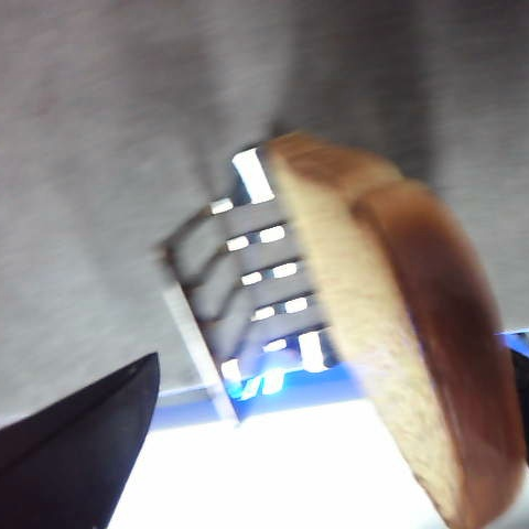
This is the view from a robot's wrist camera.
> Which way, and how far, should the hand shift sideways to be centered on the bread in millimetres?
15 millimeters right
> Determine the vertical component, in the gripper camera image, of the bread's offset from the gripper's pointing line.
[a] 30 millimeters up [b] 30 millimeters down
[a]
